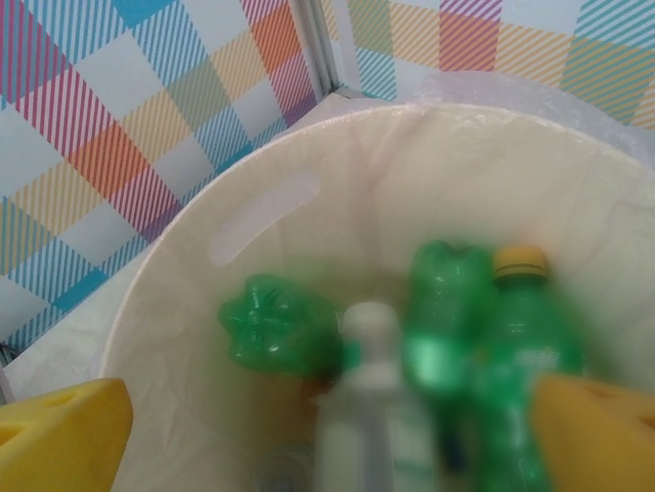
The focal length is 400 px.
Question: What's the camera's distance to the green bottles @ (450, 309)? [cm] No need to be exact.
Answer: about 27 cm

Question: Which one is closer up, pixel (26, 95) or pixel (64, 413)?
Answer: pixel (64, 413)

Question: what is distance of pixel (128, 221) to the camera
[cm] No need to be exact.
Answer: about 67 cm

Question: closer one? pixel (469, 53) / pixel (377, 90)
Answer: pixel (469, 53)

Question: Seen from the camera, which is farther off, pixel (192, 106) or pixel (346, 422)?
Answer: pixel (192, 106)

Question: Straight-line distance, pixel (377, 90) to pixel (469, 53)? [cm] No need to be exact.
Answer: about 21 cm

